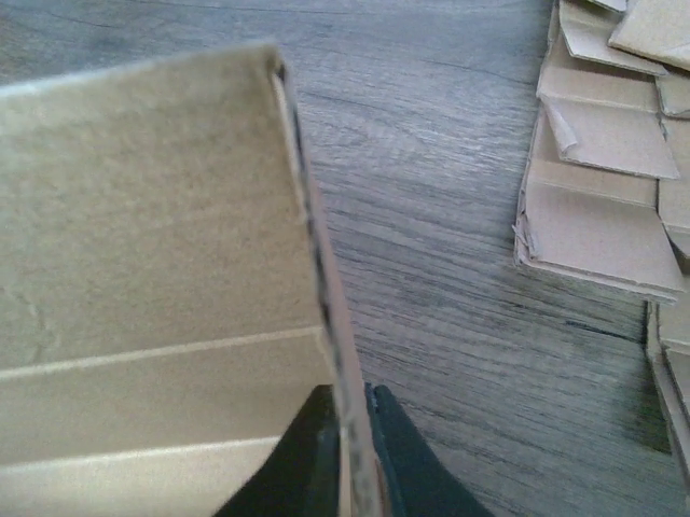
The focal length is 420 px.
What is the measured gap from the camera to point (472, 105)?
23.9 centimetres

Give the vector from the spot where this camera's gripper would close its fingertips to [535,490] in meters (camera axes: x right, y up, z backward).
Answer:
(0.070, -0.052, -0.060)

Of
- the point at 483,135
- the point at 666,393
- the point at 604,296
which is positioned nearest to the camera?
the point at 666,393

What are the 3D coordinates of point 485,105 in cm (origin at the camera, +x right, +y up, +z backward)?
(8.1, 8.7, -23.8)

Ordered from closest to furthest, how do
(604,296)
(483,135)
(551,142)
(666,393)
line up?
(666,393)
(604,296)
(551,142)
(483,135)

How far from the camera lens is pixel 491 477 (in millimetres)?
159

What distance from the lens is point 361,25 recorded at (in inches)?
11.20

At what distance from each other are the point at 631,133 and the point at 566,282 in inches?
2.98

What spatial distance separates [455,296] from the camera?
0.631ft

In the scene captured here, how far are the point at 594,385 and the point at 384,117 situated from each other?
0.172 m

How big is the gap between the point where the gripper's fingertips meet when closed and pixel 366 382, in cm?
7.9

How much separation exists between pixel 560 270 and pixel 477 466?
0.082 metres

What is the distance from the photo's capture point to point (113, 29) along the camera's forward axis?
332 mm

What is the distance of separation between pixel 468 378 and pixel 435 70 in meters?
0.184

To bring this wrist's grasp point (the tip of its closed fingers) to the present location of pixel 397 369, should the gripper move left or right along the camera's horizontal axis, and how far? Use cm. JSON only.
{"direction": "right", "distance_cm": 2.2}

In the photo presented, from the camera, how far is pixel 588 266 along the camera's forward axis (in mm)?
158

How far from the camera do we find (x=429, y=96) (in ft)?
0.811

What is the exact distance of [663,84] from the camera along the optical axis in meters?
0.201

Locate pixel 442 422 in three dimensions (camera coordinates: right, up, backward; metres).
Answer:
(0.041, -0.067, -0.171)

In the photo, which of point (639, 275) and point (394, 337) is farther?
point (394, 337)

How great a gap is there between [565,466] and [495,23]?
0.831 ft

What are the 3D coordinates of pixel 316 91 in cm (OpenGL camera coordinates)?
(-1.7, 10.6, -26.5)

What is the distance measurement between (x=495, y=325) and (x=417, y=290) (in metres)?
0.037

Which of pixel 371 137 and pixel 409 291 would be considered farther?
pixel 371 137

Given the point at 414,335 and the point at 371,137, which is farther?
the point at 371,137

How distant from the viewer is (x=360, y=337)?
191 millimetres

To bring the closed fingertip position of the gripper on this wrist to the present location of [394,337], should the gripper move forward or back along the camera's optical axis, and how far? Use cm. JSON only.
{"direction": "forward", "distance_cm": 9.4}
